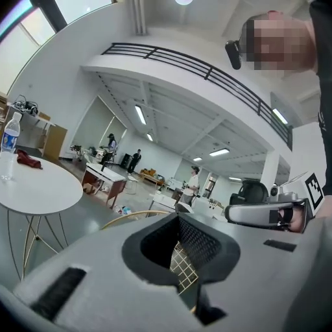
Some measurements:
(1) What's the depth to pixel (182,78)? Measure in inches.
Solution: approximately 56.8 in
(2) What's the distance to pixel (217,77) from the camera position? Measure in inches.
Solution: approximately 64.3 in
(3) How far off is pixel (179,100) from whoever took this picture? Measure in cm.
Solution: approximately 214.4 cm
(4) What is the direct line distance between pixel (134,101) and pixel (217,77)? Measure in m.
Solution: approximately 2.532 m
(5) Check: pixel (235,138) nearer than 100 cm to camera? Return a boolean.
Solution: false
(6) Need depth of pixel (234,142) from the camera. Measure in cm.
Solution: approximately 267.8 cm
